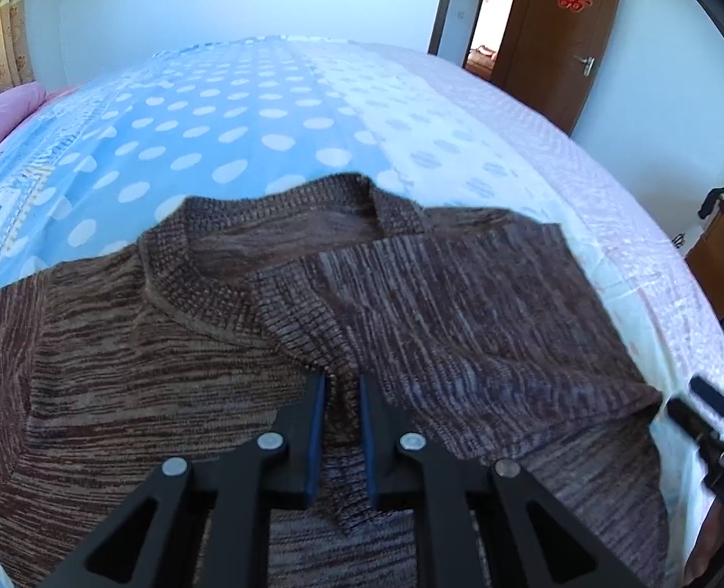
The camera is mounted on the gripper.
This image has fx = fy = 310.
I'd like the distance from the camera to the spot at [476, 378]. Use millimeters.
132 mm.

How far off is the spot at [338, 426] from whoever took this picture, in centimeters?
11.3 cm.

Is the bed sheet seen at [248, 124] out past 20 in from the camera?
No.

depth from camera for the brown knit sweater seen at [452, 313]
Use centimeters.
15.3 cm.

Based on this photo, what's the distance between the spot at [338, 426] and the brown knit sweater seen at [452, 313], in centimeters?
7.9 cm.

